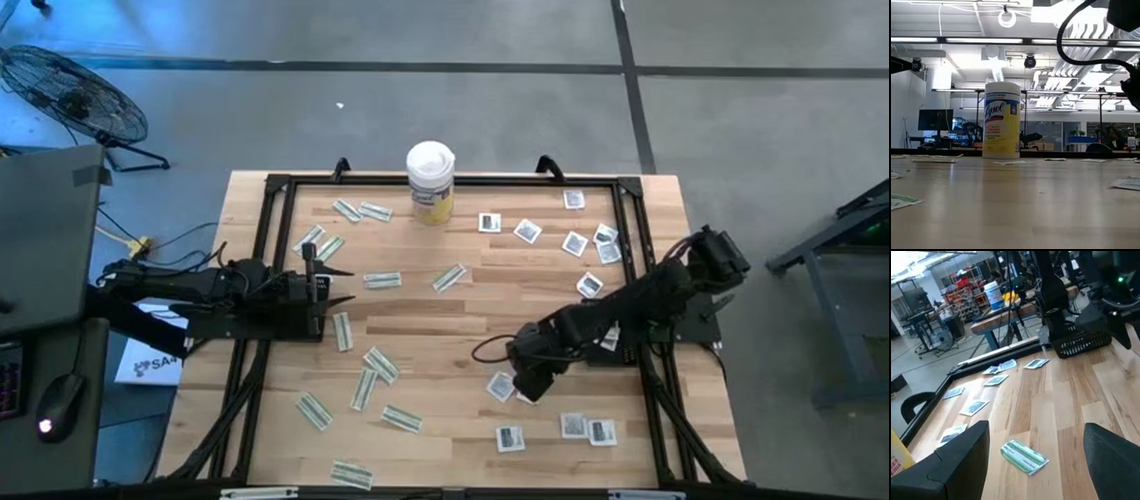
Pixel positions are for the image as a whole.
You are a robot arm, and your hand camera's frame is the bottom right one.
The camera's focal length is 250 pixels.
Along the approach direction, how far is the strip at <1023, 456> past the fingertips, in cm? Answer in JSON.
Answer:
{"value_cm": 21.7}
